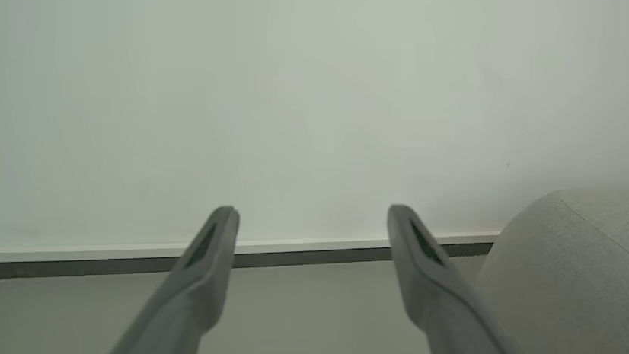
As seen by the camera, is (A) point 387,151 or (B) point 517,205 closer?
(A) point 387,151

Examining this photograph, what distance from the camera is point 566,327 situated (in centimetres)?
48.0

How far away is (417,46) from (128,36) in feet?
1.466

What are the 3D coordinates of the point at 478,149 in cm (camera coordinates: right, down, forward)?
(33.4, -5.5, 76.1)

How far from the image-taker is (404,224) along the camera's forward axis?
96 millimetres

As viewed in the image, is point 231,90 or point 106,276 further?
point 106,276

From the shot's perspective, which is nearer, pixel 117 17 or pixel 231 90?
pixel 117 17

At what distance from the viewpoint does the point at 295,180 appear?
2.286 feet

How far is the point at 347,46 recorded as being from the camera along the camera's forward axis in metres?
0.595

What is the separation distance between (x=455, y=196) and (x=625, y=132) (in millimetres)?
421

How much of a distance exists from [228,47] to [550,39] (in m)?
0.570

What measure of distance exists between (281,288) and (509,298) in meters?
0.408

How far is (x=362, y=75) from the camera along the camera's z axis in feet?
2.053

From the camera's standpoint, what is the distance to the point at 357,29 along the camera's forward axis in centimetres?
58.6

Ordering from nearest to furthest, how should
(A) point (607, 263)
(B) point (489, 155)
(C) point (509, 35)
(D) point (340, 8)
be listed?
(A) point (607, 263) → (D) point (340, 8) → (C) point (509, 35) → (B) point (489, 155)

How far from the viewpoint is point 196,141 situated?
2.010 ft

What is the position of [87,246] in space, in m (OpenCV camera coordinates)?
(-0.417, 0.128, 0.660)

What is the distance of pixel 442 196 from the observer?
31.68 inches

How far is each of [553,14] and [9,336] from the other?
1.061 metres

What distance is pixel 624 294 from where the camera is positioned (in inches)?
16.82

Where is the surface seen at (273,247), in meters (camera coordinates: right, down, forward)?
(-0.083, 0.144, 0.751)

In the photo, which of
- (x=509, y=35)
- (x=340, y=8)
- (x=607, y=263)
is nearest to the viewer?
(x=607, y=263)

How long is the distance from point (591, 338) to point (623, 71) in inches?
22.88
